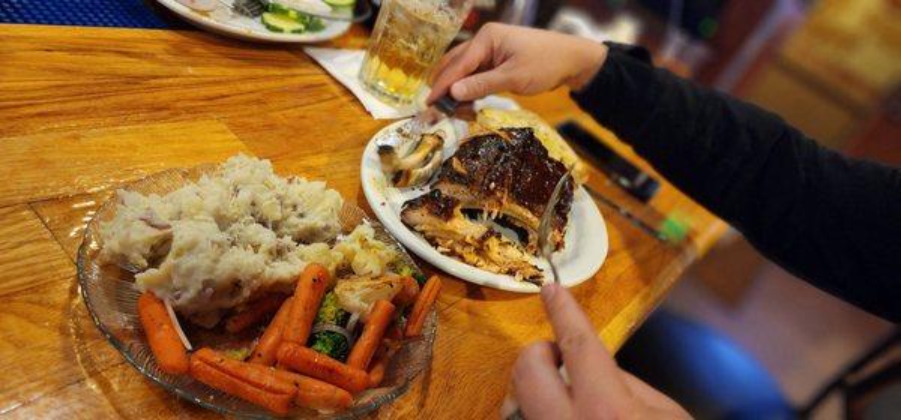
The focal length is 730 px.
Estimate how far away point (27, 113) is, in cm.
49.8
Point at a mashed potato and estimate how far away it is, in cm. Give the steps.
Pixel: (233, 239)
Opposite edges: (104, 245), (395, 251)
Apparent size = √((395 − 104)² + (251 − 245)²) = 291 px
Physical size ≈ 16.9 cm
Distance from the camera = focal length × physical size / apparent size = 730 × 16.9 / 291 = 42.4 cm
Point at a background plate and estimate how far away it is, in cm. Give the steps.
Pixel: (568, 258)
Opposite edges: (364, 186), (601, 261)
Apparent size = √((601 − 364)² + (261 − 186)²) = 249 px
Physical size ≈ 20.4 cm
Distance from the camera = focal length × physical size / apparent size = 730 × 20.4 / 249 = 59.8 cm
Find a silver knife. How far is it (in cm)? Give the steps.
Pixel: (437, 114)
Opposite edges: (403, 128), (470, 102)
Apparent size = √((470 − 403)² + (128 − 102)²) = 72 px
Physical size ≈ 7.0 cm
Distance from the camera = focal length × physical size / apparent size = 730 × 7.0 / 72 = 71.0 cm
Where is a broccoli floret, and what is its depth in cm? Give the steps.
Pixel: (331, 338)
Opposite edges: (329, 291), (332, 357)
Apparent size = √((332 − 329)² + (357 − 291)²) = 66 px
Physical size ≈ 3.8 cm
Distance from the camera = focal length × physical size / apparent size = 730 × 3.8 / 66 = 42.0 cm
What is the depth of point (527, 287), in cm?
55.2
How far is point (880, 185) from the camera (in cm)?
68.7
